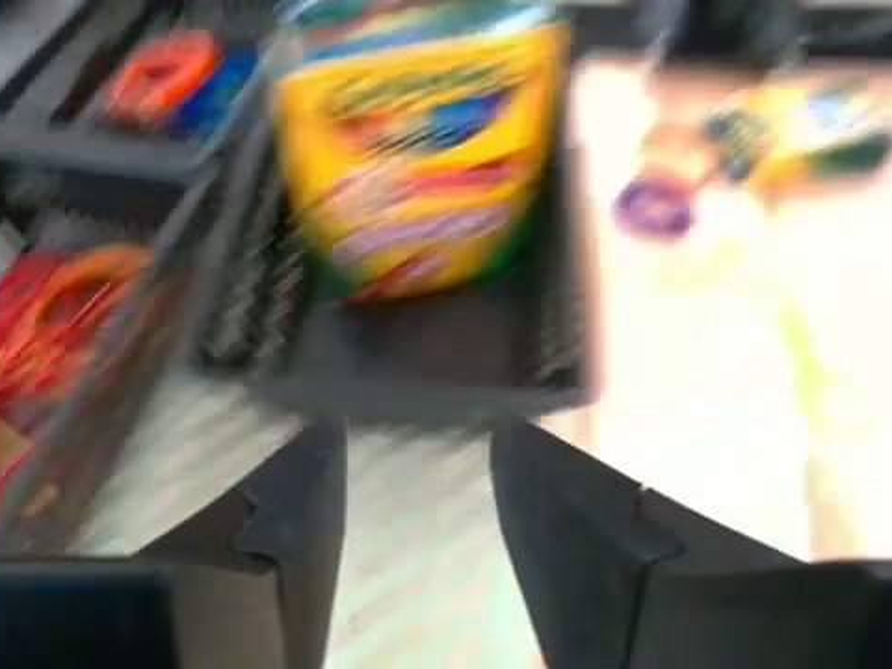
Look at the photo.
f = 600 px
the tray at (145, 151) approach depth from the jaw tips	12.8 cm
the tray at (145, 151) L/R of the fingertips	left
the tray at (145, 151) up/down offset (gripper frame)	up 4.5 cm
